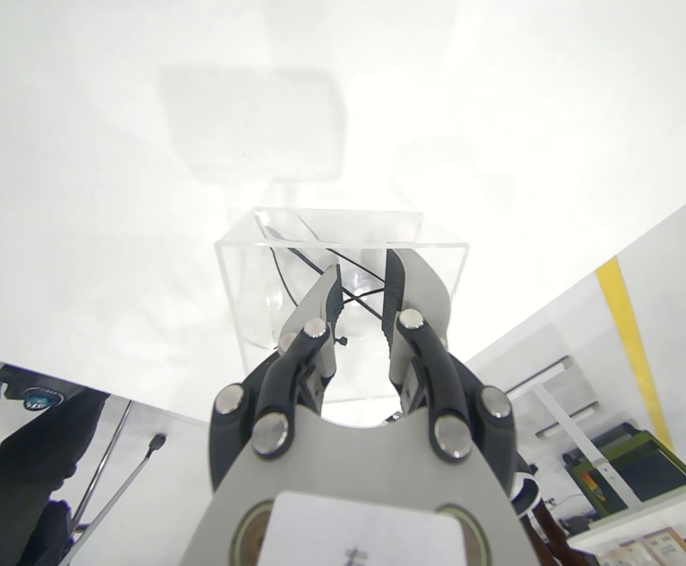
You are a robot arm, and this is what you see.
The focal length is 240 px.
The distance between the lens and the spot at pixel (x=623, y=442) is 72.1 inches.
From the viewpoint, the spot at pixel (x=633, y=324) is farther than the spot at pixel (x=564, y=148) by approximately 46.3 inches.
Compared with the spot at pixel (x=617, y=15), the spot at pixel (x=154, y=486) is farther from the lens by 50.5 inches.
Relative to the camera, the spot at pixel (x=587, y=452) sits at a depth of 44.1 inches.
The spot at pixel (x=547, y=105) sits 4.5 inches from the camera.
